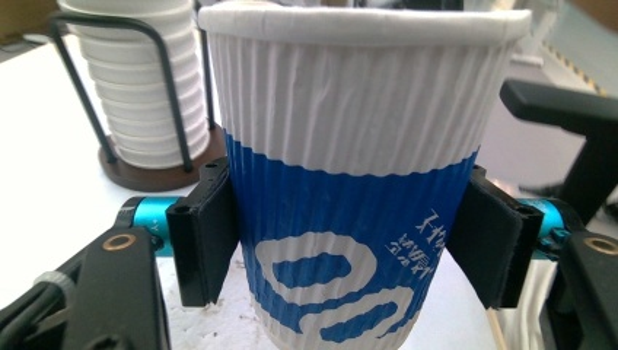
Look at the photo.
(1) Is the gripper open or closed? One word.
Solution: Open
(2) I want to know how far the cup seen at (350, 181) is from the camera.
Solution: 0.06 m
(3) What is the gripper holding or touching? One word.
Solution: Cup
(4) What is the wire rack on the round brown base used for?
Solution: Holding a stack of cups
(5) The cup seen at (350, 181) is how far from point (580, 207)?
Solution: 0.50 m
